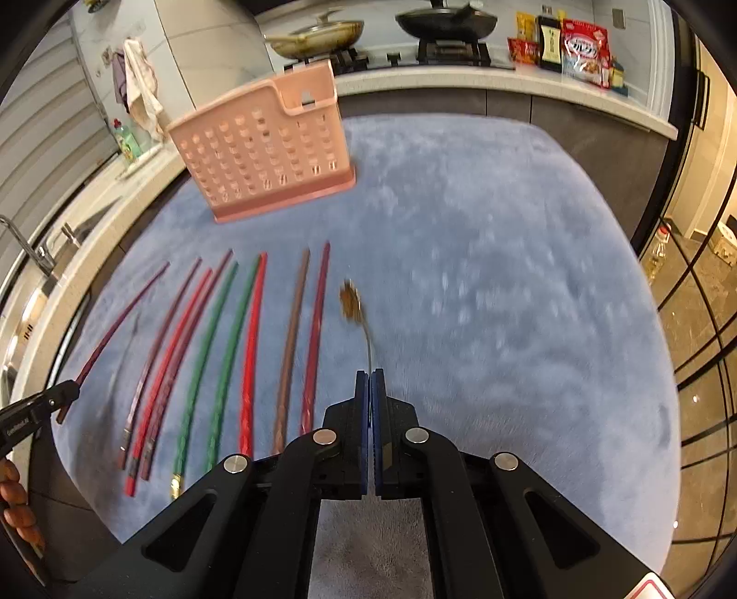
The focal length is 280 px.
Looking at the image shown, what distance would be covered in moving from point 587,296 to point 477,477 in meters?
0.19

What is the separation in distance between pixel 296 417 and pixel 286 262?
5.53 inches

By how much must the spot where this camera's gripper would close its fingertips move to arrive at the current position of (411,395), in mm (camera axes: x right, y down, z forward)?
(24, 15, 36)

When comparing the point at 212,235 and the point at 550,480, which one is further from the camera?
the point at 212,235

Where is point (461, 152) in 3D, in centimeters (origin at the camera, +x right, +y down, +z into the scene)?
(12.0, -20.7, 32.1)

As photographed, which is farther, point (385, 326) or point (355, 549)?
point (385, 326)

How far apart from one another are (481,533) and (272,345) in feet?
0.61

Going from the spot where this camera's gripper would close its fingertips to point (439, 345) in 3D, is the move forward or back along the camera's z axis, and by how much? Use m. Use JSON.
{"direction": "forward", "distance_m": 0.051}

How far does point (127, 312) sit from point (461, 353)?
369 mm

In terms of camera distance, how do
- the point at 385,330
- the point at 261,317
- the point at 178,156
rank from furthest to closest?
the point at 178,156 → the point at 261,317 → the point at 385,330

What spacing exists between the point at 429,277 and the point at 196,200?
1.319 feet

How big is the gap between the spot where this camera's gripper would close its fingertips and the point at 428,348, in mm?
64

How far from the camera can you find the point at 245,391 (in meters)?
0.18

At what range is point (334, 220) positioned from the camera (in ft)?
0.89

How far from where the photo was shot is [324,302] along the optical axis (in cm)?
21.6

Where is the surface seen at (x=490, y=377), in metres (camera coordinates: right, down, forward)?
(0.074, 0.042, 0.161)

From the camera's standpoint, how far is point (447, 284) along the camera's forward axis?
0.673 ft

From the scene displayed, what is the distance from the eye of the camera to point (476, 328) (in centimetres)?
18.1

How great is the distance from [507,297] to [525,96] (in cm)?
65.1

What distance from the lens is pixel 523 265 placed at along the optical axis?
204 millimetres

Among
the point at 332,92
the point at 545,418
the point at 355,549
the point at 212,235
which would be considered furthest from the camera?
the point at 212,235

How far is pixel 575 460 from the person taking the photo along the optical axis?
0.12 m

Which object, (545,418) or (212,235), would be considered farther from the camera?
(212,235)

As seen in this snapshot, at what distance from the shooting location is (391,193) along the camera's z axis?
283mm

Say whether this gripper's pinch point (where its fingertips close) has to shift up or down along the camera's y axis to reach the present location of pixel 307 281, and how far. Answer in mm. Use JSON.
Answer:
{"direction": "up", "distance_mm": 60}

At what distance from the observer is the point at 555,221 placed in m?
0.23

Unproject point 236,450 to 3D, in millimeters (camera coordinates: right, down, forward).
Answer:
(-89, 94, 159)
